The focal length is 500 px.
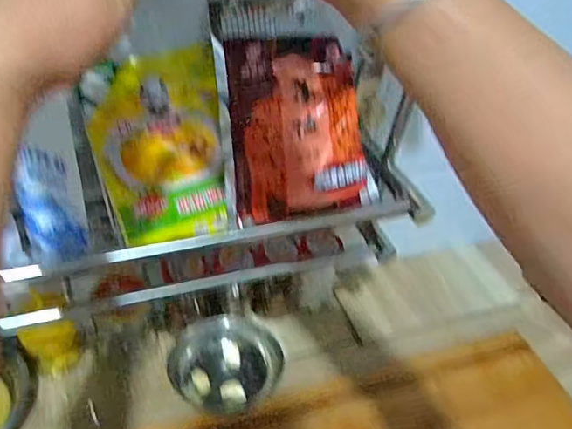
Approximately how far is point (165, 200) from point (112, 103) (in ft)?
0.325

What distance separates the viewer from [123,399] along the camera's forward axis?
1.985ft

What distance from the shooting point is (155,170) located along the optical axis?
0.473 metres

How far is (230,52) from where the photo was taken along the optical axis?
45.0cm

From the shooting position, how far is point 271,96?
47.8 cm

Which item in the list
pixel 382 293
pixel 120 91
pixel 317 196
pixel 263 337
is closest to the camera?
pixel 120 91

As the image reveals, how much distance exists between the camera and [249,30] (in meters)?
0.448

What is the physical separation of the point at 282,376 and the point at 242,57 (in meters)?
0.382

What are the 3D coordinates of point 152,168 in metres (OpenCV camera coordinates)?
(-0.128, -0.044, 0.471)

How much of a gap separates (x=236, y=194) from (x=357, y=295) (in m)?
0.345

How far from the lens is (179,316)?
644 millimetres

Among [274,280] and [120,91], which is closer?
[120,91]

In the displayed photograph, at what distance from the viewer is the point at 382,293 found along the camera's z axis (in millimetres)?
784

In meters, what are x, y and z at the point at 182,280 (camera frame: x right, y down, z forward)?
(-0.129, 0.082, 0.621)

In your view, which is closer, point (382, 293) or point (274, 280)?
point (274, 280)

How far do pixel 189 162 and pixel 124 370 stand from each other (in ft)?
1.019

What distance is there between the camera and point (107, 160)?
448mm

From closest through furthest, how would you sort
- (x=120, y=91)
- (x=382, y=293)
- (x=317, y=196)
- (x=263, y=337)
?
1. (x=120, y=91)
2. (x=317, y=196)
3. (x=263, y=337)
4. (x=382, y=293)

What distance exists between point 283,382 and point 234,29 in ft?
1.345

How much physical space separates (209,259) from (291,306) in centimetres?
15.6

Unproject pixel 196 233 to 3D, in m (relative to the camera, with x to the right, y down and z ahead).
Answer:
(-0.086, 0.018, 0.473)

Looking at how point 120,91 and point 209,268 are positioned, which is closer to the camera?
point 120,91

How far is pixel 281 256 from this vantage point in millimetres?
659
